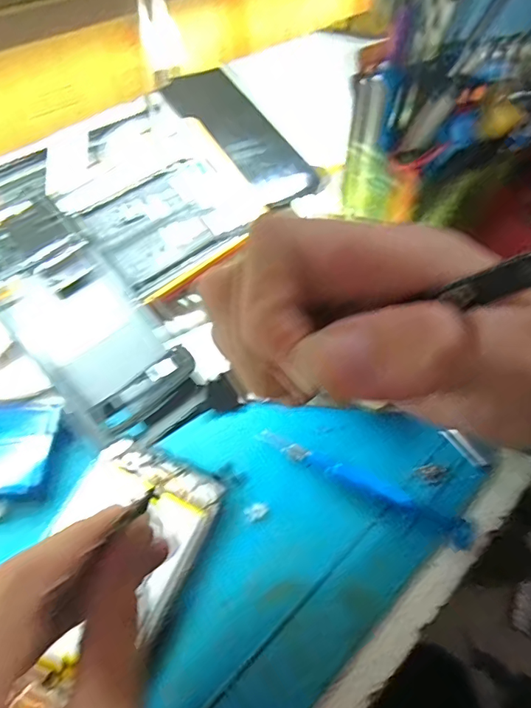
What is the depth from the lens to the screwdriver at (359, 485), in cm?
25.9
